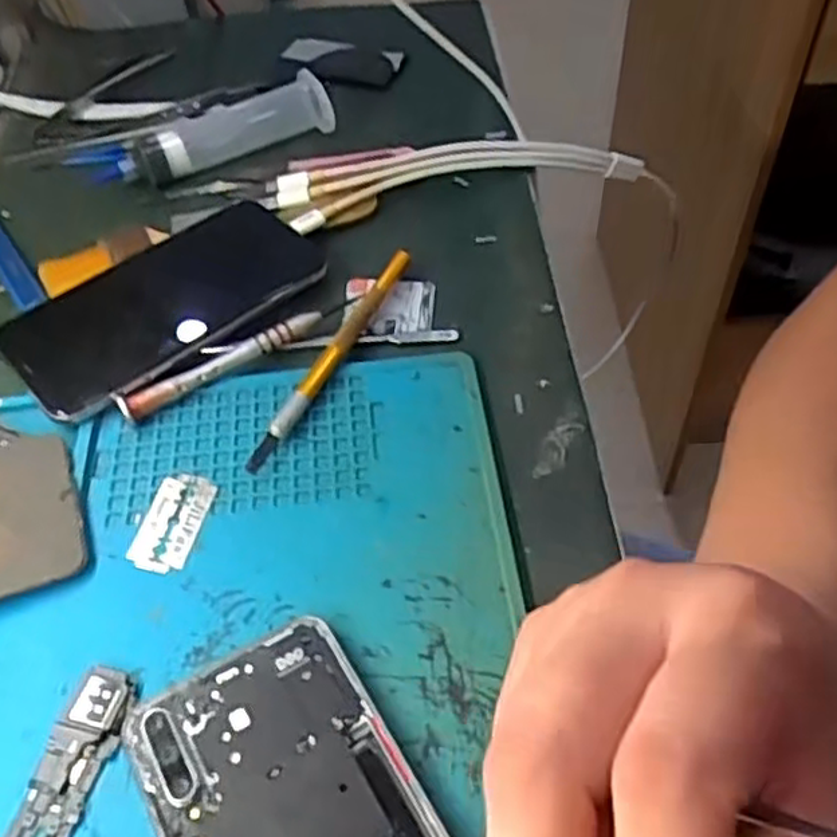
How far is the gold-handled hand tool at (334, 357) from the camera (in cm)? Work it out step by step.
Edges: (406, 250), (249, 473)
Actual size parallel to the image plane ≈ 11.6 cm
Size in pixels = √((406 − 249)² + (473 − 250)²) = 273 px
Focal length ≈ 860 px
Distance = focal length × actual size / size in pixels = 860 × 11.6 / 273 = 36.5 cm
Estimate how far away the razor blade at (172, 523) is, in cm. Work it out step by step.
Edges: (194, 475), (149, 572)
Actual size parallel to the image plane ≈ 4.0 cm
Size in pixels = √((194 − 149)² + (572 − 475)²) = 107 px
Distance = focal length × actual size / size in pixels = 860 × 4.0 / 107 = 32.1 cm
